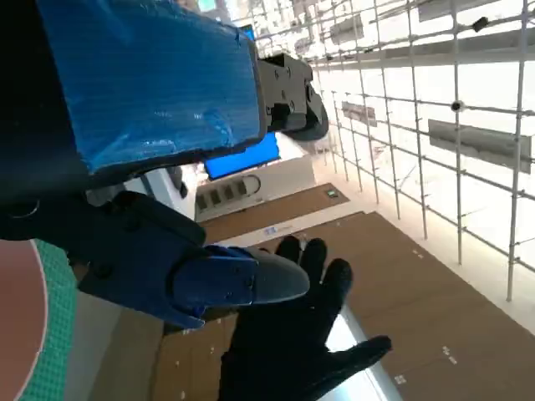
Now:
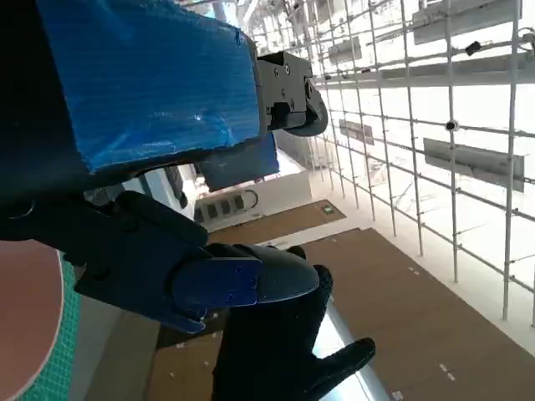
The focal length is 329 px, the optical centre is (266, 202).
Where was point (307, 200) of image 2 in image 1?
[310, 185]
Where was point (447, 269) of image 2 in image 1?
[451, 251]
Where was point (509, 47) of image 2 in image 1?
[519, 22]
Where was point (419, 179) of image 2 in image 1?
[423, 161]
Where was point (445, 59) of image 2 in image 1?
[451, 36]
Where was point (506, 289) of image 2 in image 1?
[511, 271]
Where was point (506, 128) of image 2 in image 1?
[514, 107]
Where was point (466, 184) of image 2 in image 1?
[471, 165]
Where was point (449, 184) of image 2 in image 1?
[454, 166]
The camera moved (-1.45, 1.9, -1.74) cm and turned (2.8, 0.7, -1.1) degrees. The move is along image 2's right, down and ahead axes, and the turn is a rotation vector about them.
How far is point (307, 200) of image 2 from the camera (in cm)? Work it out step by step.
Match in image 1: (310, 185)
Lens distortion: small
Corrected for the turn = (310, 185) rotated by (-2.8, -0.7, 1.1) degrees = (306, 202)
Disparity in y = 202 − 200 = 2 px, too small to triangulate
Depth by eye ≈ 478.9 cm
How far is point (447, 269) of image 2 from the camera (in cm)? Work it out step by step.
Match in image 1: (451, 251)
Lens distortion: small
Corrected for the turn = (451, 251) rotated by (-2.8, -0.7, 1.1) degrees = (446, 271)
Disparity in y = 271 − 269 = 2 px, too small to triangulate
Depth by eye ≈ 304.8 cm
